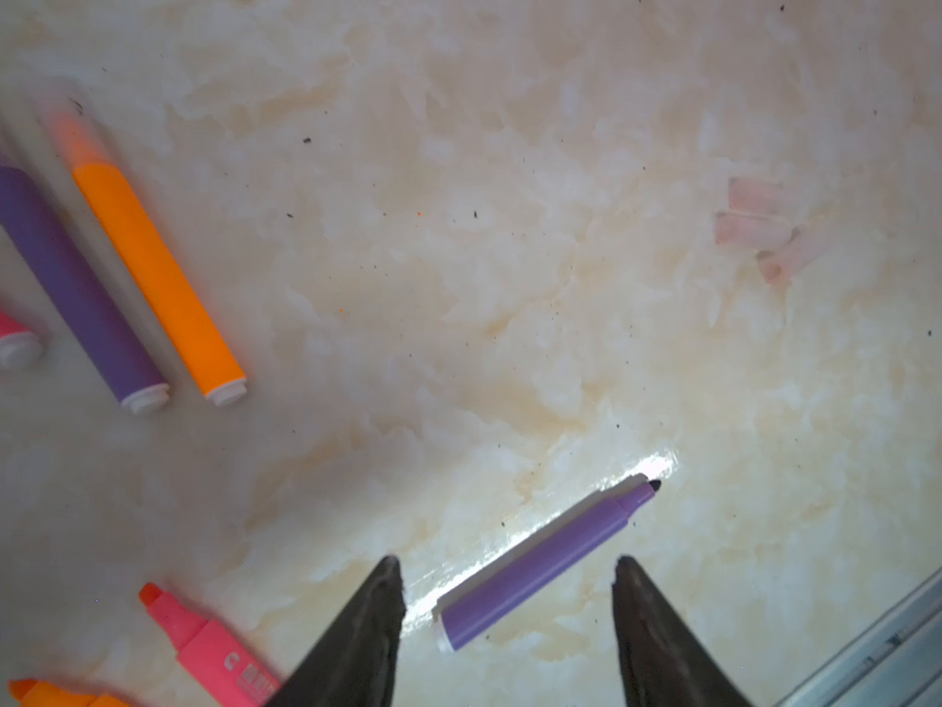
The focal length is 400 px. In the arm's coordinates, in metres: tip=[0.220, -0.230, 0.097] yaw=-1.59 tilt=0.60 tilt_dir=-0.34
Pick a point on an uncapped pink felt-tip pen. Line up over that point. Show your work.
Uncapped pink felt-tip pen: pixel (211, 648)
Where the gripper would land: (458, 492)
Gap right in the image ≈ -0.093 m
Gap up in the image ≈ -0.048 m
Image right, in the arm's axes = (cos(yaw), sin(yaw)) = (cos(-1.59), sin(-1.59)) = (-0.019, -1.000)
Image up, in the arm's axes = (-sin(yaw), cos(yaw)) = (1.000, -0.019)
Move = gap right × image right + gap up × image up = -0.093 × (-0.019, -1.000) + (-0.048) × (1.000, -0.019) = (-0.046, 0.094) m
New position = tip + move = (0.220, -0.230) + (-0.046, 0.094) = (0.174, -0.136) m
Distance to move = √((-0.046)² + 0.094²) = 0.105 m
Lined up already (within 0.02 m)? 0.105 ≥ 0.02, so no
